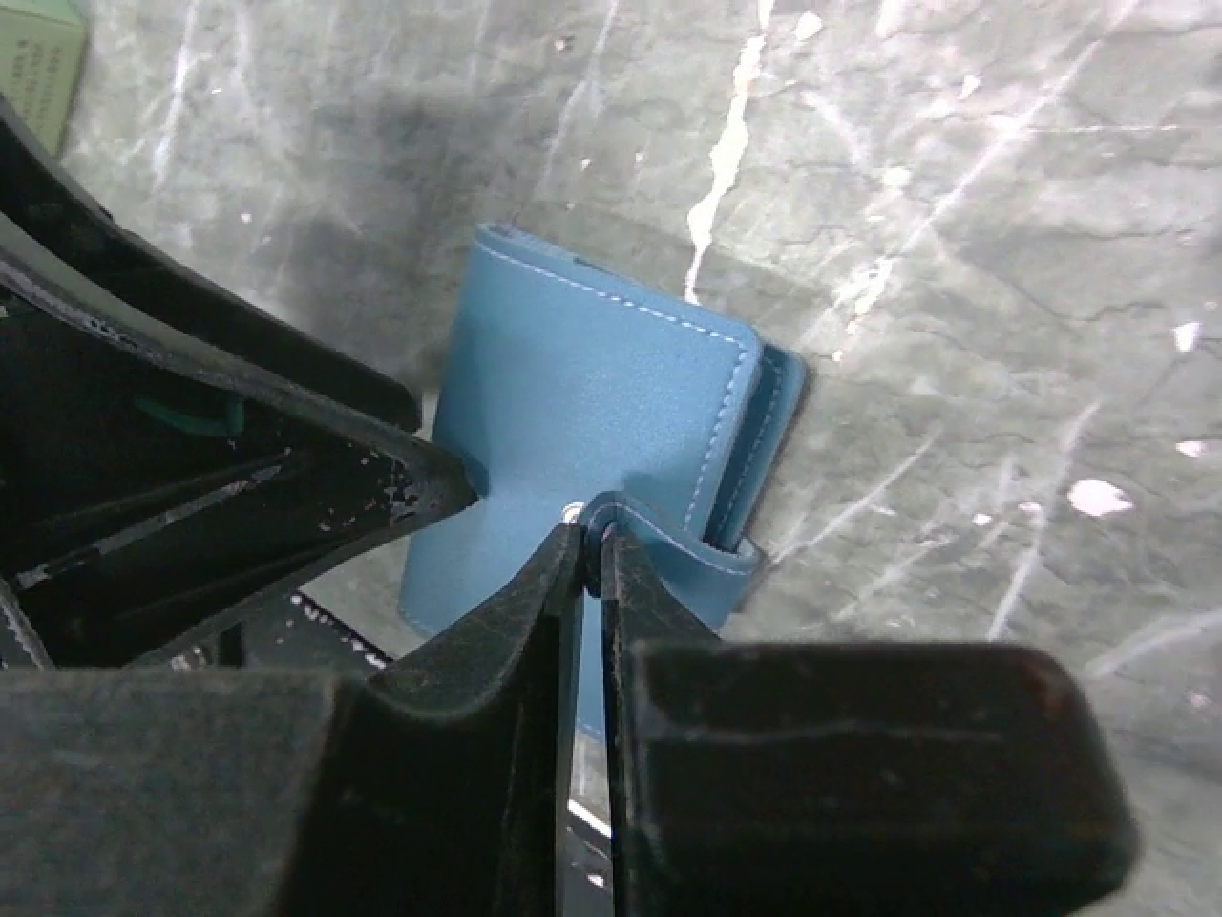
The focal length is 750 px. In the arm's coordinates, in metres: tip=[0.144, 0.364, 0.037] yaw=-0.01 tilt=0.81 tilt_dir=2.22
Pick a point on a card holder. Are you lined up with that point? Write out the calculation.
Card holder: at (604, 402)
Going straight down, the gripper lands at: (673, 501)
Error right in the picture ≈ -0.007 m
Error up in the picture ≈ 0.025 m
Picture right, in the arm's axes = (cos(yaw), sin(yaw)) = (cos(-0.01), sin(-0.01)) = (1.000, -0.010)
Picture up, in the arm's axes = (-sin(yaw), cos(yaw)) = (0.010, 1.000)
Move = error right × picture right + error up × picture up = -0.007 × (1.000, -0.010) + 0.025 × (0.010, 1.000) = (-0.007, 0.025) m
Goal = tip + move = (0.144, 0.364) + (-0.007, 0.025) = (0.137, 0.389) m
Distance to move = √((-0.007)² + 0.025²) = 0.026 m
Lined up (within 0.02 m)? 0.026 ≥ 0.02, so no
